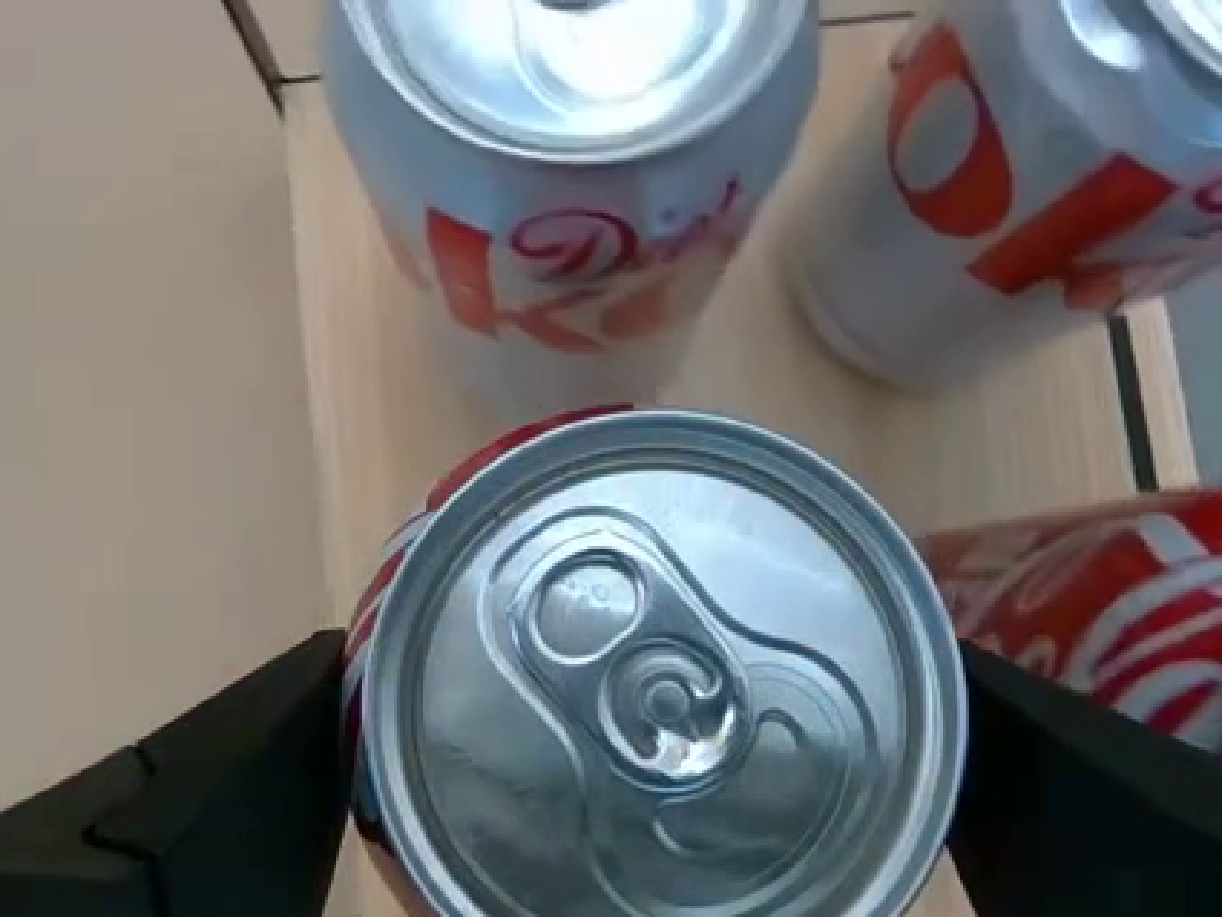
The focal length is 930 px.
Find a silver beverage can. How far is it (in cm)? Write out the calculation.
Location: (659, 702)
Edge pixels: (352, 718), (964, 718)
Apparent span = 964 − 352 = 612 px
Real span ≈ 5.8 cm
Distance = focal length × real span / apparent span = 930 × 5.8 / 612 = 8.8 cm
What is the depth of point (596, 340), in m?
0.149
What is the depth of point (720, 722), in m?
0.090
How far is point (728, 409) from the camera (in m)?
0.223
